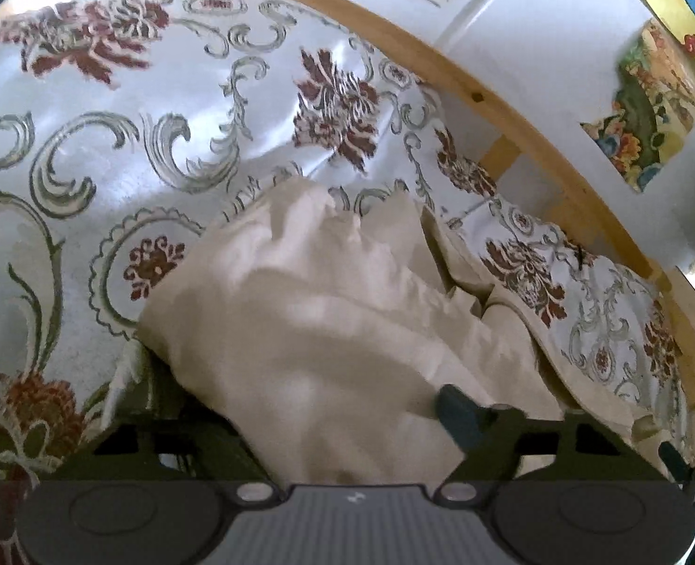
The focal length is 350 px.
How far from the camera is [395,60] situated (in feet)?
1.70

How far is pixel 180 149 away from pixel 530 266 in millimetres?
455

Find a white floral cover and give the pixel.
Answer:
[119,136]

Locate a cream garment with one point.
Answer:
(316, 305)

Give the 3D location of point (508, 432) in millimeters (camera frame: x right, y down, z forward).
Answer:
(42, 39, 78)

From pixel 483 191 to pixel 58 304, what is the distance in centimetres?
59.0

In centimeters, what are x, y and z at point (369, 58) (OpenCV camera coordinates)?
(3.0, -33.0, 43.7)

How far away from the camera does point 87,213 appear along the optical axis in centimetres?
13.3

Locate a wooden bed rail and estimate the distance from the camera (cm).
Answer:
(538, 139), 55.4 cm

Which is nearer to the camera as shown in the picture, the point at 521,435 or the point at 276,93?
the point at 521,435

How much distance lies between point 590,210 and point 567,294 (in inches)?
10.77

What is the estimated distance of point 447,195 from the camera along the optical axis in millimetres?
482

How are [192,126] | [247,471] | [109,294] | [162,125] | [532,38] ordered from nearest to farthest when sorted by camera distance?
[247,471] → [109,294] → [162,125] → [192,126] → [532,38]

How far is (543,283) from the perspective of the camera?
44.4 cm

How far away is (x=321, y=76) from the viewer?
1.101 ft

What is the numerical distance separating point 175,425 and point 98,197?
128 mm

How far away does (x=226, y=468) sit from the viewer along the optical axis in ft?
0.21

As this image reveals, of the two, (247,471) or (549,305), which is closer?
(247,471)

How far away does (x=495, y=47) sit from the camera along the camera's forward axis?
520 millimetres

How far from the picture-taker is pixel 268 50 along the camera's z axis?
0.955 ft
